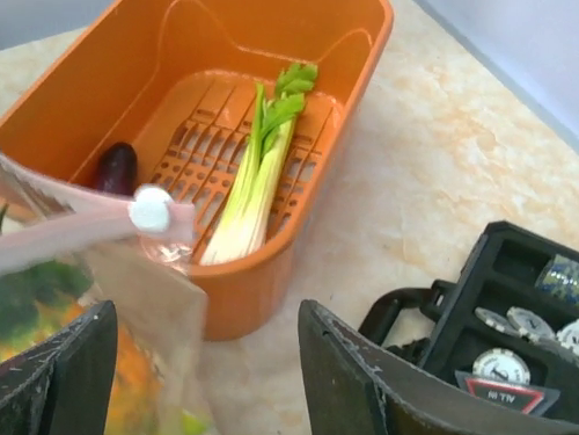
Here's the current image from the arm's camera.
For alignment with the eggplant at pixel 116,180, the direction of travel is left.
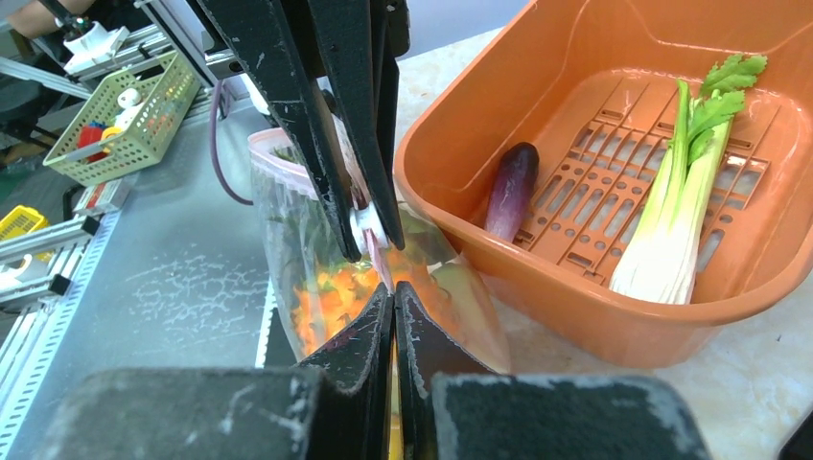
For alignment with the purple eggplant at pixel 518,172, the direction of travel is right.
